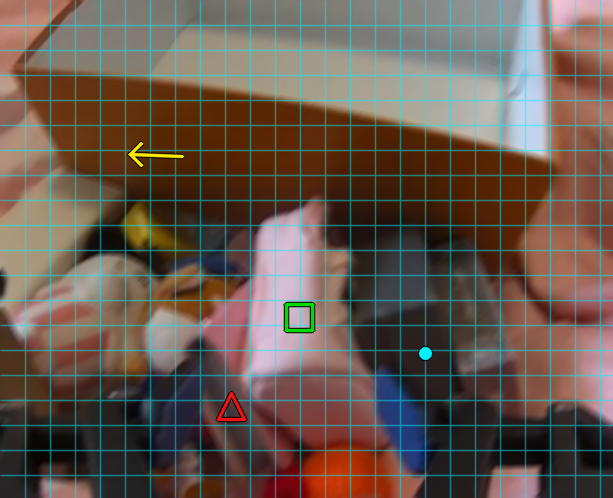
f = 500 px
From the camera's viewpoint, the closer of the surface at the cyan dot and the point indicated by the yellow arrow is the surface at the cyan dot.
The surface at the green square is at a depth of 19.3 centimeters.
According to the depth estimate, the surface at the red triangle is 19.9 centimeters from the camera.
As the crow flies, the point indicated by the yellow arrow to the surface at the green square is 16.4 centimeters.
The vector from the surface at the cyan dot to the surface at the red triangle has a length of 8.5 centimeters.
